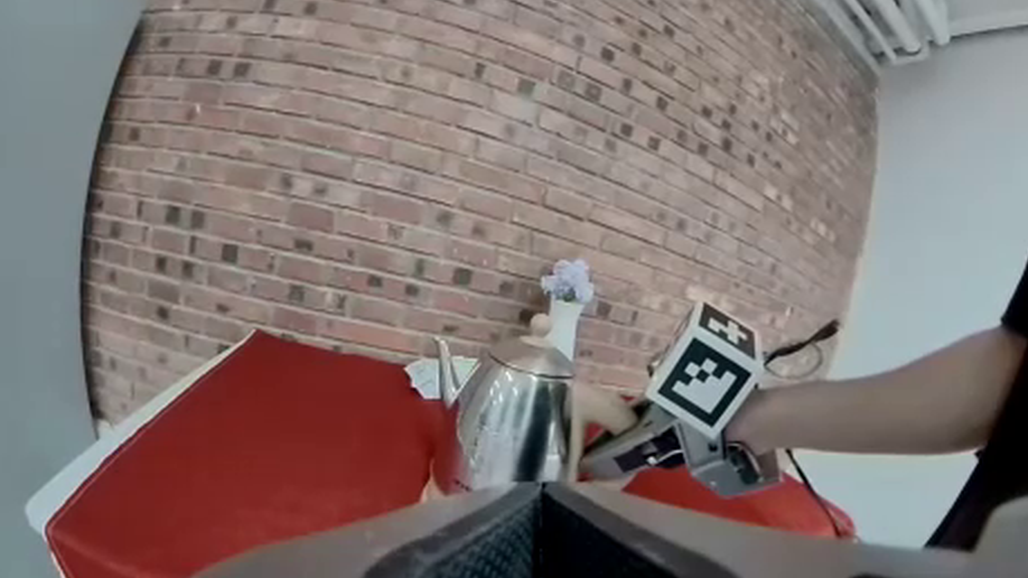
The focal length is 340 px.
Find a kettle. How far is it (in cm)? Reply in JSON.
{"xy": [509, 433], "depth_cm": 30.1}
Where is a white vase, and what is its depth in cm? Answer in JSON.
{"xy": [563, 312], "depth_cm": 75.4}
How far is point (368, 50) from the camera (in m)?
0.604
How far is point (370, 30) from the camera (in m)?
0.592
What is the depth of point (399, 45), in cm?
62.0
